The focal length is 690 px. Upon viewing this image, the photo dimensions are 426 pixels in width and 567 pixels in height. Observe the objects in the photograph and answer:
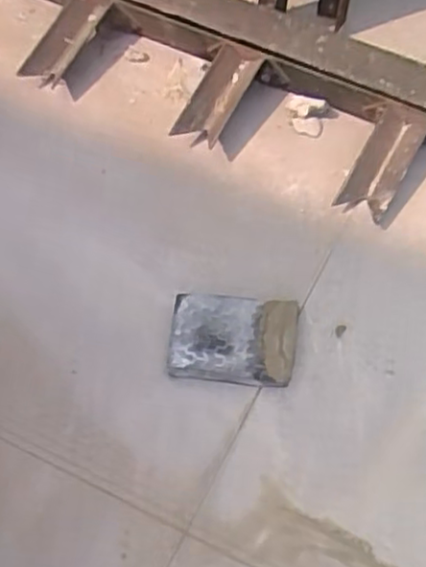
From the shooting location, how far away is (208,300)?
493 mm

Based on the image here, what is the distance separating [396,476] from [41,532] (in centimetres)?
22.7

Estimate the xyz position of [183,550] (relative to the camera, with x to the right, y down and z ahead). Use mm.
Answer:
(-18, 164, 412)

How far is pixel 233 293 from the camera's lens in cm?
49.2

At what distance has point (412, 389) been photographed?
1.528 feet

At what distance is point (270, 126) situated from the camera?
59.4cm

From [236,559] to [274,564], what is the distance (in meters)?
0.024

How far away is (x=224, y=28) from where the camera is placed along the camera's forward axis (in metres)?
0.609

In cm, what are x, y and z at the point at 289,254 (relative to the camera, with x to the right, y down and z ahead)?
(5.8, -2.2, 52.7)

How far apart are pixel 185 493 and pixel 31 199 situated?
0.269 metres

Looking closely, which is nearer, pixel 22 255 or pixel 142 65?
pixel 22 255

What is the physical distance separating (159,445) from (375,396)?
0.150 meters

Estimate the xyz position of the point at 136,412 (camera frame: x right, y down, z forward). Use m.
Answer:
(-0.051, 0.087, 0.461)

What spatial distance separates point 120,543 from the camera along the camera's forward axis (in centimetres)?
41.6

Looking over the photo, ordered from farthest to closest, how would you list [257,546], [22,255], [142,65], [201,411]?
[142,65]
[22,255]
[201,411]
[257,546]

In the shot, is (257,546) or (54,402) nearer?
(257,546)

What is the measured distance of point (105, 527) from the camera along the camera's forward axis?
420 millimetres

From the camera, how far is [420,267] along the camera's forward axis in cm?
52.1

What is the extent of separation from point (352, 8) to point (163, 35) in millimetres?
222

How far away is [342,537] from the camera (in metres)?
0.414

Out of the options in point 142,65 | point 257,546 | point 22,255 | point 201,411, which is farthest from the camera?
point 142,65

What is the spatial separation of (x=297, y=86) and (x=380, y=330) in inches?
9.19

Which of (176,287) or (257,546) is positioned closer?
(257,546)
